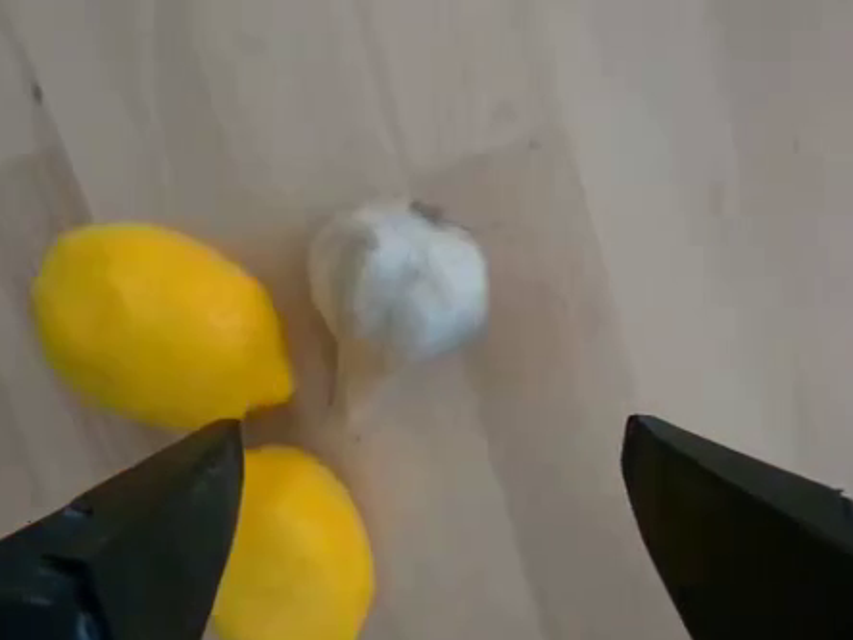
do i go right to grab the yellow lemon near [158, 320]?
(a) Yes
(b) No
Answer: (b)
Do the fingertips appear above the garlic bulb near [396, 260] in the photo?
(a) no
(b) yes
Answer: (a)
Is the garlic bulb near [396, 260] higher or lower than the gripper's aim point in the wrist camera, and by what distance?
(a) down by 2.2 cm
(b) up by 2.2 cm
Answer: (b)
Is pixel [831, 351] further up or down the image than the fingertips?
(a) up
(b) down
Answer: (a)
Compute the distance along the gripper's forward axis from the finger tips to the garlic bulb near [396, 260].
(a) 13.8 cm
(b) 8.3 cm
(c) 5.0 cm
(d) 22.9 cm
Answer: (c)
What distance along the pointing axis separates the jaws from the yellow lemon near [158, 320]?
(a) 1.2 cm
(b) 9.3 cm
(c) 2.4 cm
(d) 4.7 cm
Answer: (d)
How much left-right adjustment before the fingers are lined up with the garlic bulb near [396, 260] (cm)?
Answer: left by 0.4 cm
